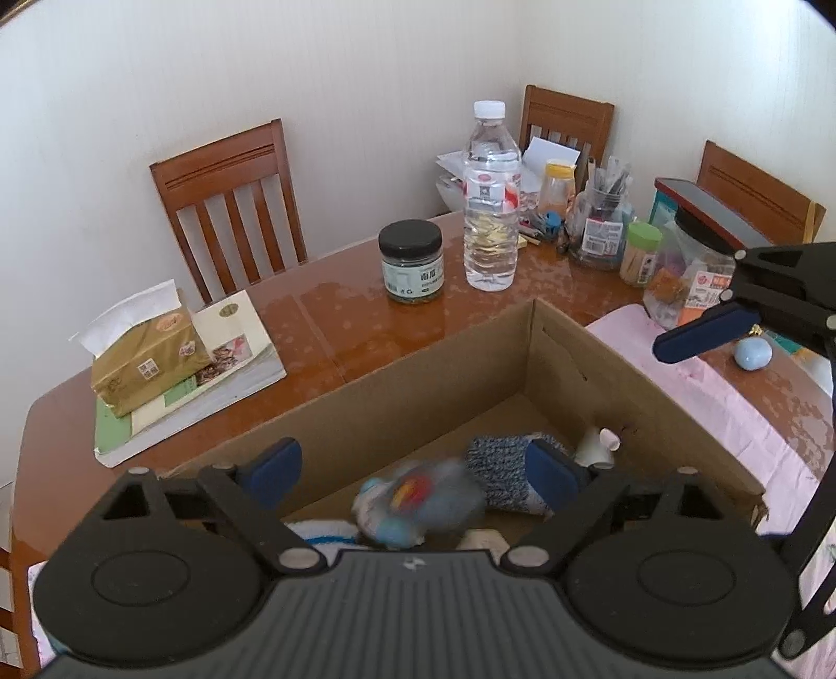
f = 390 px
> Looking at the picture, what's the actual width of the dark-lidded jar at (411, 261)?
67 mm
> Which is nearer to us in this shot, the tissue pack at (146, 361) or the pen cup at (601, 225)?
The tissue pack
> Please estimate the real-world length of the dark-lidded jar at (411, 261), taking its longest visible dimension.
99 mm
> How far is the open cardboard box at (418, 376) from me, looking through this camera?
252 mm
